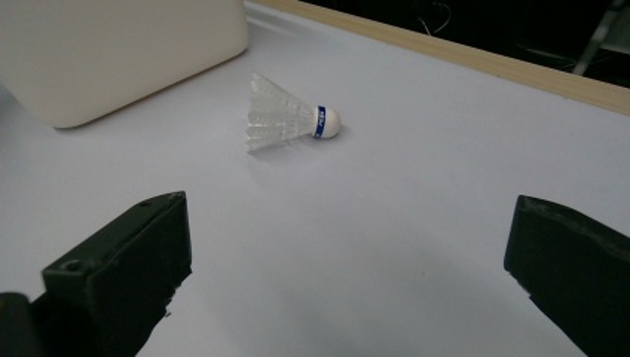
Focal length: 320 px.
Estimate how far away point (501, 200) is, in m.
0.215
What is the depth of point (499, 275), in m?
0.180
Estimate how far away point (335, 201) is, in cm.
22.8
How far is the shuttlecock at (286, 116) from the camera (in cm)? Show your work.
Physical size: about 7.5 cm
Endpoints: (249, 112), (340, 123)
Apparent size = sqrt((340 - 249)^2 + (123 - 112)^2) = 92 px
Distance from the camera = focal length * physical size / apparent size = 320 * 7.5 / 92 = 26.1 cm
